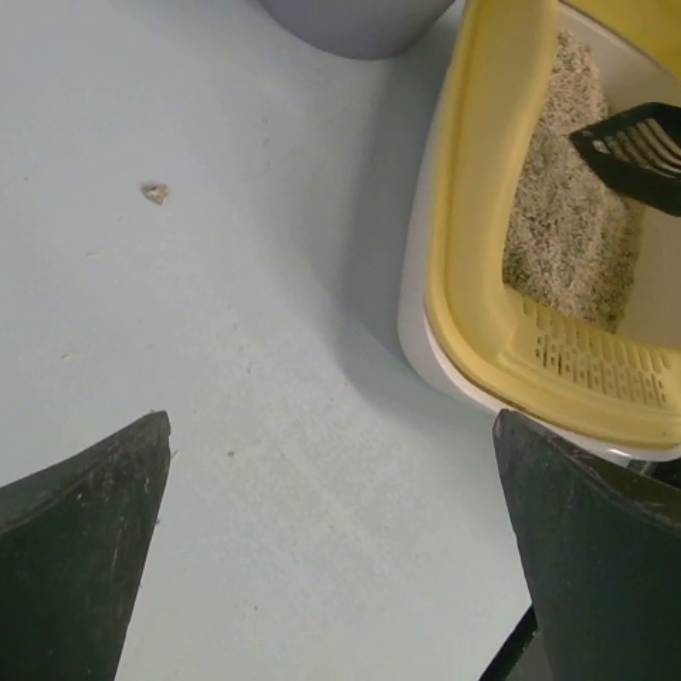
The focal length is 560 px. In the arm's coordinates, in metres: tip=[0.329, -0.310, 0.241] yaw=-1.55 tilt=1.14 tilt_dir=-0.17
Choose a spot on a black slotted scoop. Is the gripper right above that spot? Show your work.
Black slotted scoop: at (678, 159)
Going straight down, the gripper lands at: (198, 444)
Offset right in the image: about 0.270 m
Offset up in the image: about 0.176 m
Image right, in the arm's axes = (cos(yaw), sin(yaw)) = (cos(-1.55), sin(-1.55)) = (0.021, -1.000)
Image up, in the arm's axes = (-sin(yaw), cos(yaw)) = (1.000, 0.021)
Move = offset right * image right + offset up * image up = 0.270 * (0.021, -1.000) + 0.176 * (1.000, 0.021) = (0.182, -0.266) m
Target = tip + move = (0.329, -0.310) + (0.182, -0.266) = (0.511, -0.576) m
Length of the move = sqrt(0.182^2 + (-0.266)^2) = 0.322 m
Lined up (within 0.02 m)? 0.322 >= 0.02, so no
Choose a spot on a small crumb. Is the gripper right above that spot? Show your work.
Small crumb: at (155, 192)
Going straight down, the gripper lands at: (198, 444)
Offset right in the image: about -0.038 m
Offset up in the image: about 0.167 m
Image right, in the arm's axes = (cos(yaw), sin(yaw)) = (cos(-1.55), sin(-1.55)) = (0.021, -1.000)
Image up, in the arm's axes = (-sin(yaw), cos(yaw)) = (1.000, 0.021)
Move = offset right * image right + offset up * image up = -0.038 * (0.021, -1.000) + 0.167 * (1.000, 0.021) = (0.166, 0.042) m
Target = tip + move = (0.329, -0.310) + (0.166, 0.042) = (0.495, -0.268) m
Length of the move = sqrt(0.166^2 + 0.042^2) = 0.171 m
Lined up (within 0.02 m)? 0.171 >= 0.02, so no
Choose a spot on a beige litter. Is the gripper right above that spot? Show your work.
Beige litter: at (575, 234)
Going straight down, the gripper lands at: (198, 444)
Offset right in the image: about 0.319 m
Offset up in the image: about 0.186 m
Image right, in the arm's axes = (cos(yaw), sin(yaw)) = (cos(-1.55), sin(-1.55)) = (0.021, -1.000)
Image up, in the arm's axes = (-sin(yaw), cos(yaw)) = (1.000, 0.021)
Move = offset right * image right + offset up * image up = 0.319 * (0.021, -1.000) + 0.186 * (1.000, 0.021) = (0.193, -0.315) m
Target = tip + move = (0.329, -0.310) + (0.193, -0.315) = (0.522, -0.625) m
Length of the move = sqrt(0.193^2 + (-0.315)^2) = 0.369 m
Lined up (within 0.02 m)? 0.369 >= 0.02, so no
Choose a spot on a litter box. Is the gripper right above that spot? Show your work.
Litter box: at (637, 390)
Going straight down, the gripper lands at: (198, 444)
Offset right in the image: about 0.286 m
Offset up in the image: about 0.036 m
Image right, in the arm's axes = (cos(yaw), sin(yaw)) = (cos(-1.55), sin(-1.55)) = (0.021, -1.000)
Image up, in the arm's axes = (-sin(yaw), cos(yaw)) = (1.000, 0.021)
Move = offset right * image right + offset up * image up = 0.286 * (0.021, -1.000) + 0.036 * (1.000, 0.021) = (0.042, -0.285) m
Target = tip + move = (0.329, -0.310) + (0.042, -0.285) = (0.371, -0.595) m
Length of the move = sqrt(0.042^2 + (-0.285)^2) = 0.288 m
Lined up (within 0.02 m)? 0.288 >= 0.02, so no
